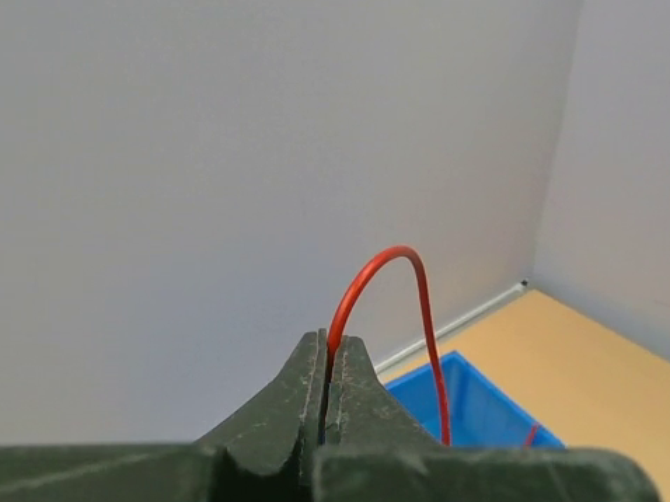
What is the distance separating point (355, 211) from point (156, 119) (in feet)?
0.98

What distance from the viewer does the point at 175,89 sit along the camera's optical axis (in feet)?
1.77

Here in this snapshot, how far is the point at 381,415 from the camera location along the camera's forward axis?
8.7cm

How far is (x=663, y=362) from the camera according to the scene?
90.8 centimetres

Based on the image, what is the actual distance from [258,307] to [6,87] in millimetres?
372

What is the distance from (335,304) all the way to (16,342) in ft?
1.34

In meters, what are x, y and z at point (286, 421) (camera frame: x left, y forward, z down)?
(0.008, 0.085, 0.027)

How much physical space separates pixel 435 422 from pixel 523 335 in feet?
0.90

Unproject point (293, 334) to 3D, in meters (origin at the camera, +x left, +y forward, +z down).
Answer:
(0.058, 0.777, 0.119)

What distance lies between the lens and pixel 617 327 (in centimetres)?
99.1

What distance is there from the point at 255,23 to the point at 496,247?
623 millimetres

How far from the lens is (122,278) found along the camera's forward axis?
587mm

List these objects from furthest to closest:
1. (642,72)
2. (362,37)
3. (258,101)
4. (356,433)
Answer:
(642,72) > (362,37) > (258,101) > (356,433)

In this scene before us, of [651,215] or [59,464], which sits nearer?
[59,464]

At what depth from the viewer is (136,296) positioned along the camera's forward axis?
60.6 cm

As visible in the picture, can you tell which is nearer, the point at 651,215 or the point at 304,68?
the point at 304,68

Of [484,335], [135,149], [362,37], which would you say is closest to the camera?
[135,149]

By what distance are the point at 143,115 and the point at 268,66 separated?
0.14 metres

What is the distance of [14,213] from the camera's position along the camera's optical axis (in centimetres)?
49.8

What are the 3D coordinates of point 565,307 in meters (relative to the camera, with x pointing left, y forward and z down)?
(-0.451, 1.048, 0.111)

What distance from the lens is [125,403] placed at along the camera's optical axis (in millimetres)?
656

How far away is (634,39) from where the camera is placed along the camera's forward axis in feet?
2.68

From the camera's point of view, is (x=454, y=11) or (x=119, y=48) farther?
(x=454, y=11)
